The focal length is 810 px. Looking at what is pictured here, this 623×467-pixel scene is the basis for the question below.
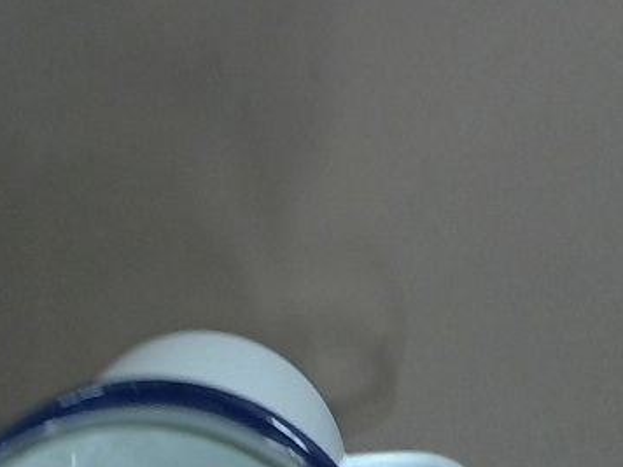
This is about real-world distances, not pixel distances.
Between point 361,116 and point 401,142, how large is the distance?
0.018 metres

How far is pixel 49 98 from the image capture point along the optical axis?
11.89 inches

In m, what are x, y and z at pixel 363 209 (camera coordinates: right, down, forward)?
(0.019, -0.009, 0.310)

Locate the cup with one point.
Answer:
(228, 368)

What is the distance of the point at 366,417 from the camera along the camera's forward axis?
31.0 cm

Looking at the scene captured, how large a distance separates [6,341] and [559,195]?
0.708ft

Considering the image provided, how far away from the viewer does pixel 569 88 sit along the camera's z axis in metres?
0.315

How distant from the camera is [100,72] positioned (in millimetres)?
303

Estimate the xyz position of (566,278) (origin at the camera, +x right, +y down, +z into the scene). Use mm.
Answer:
(96, 17, 316)

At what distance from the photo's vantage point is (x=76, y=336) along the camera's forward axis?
0.993ft

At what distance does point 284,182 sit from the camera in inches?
12.13

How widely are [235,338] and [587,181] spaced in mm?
146

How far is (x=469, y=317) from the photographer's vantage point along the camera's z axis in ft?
1.028

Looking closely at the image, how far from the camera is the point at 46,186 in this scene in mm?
302

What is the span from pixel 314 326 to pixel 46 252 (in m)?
0.104
